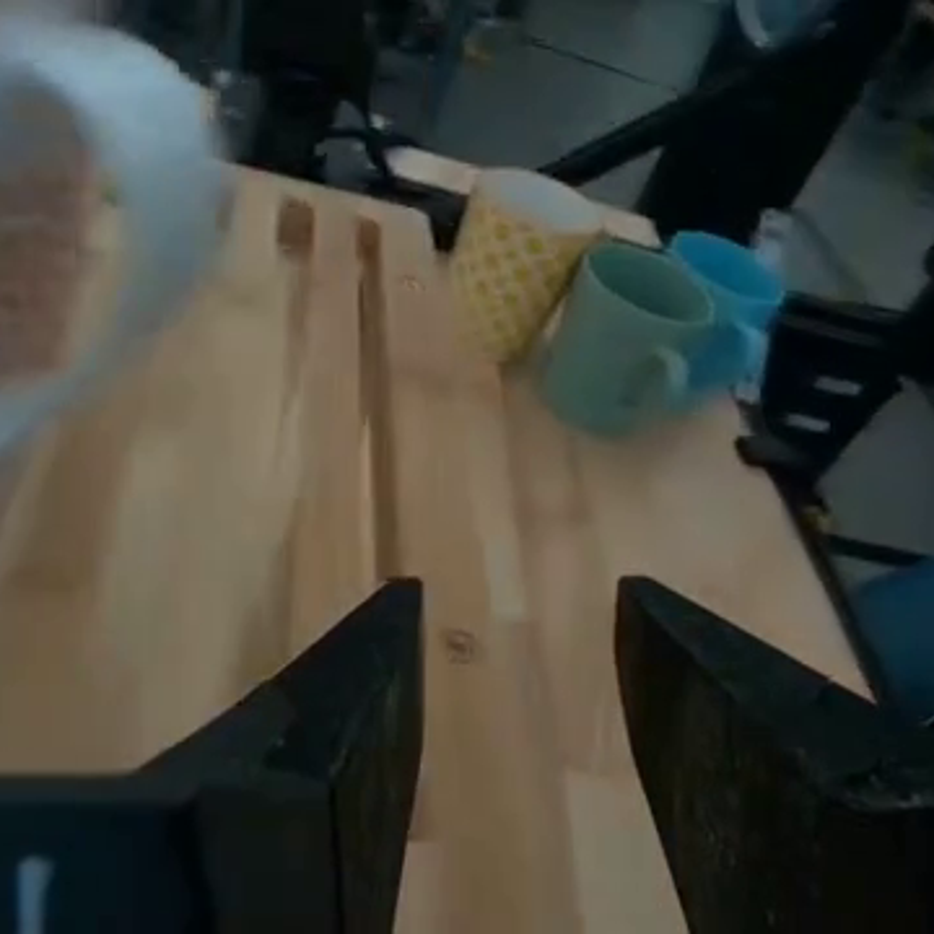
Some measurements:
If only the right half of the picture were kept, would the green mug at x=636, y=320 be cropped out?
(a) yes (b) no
(b)
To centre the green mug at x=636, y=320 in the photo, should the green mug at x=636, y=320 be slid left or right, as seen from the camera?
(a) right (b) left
(b)
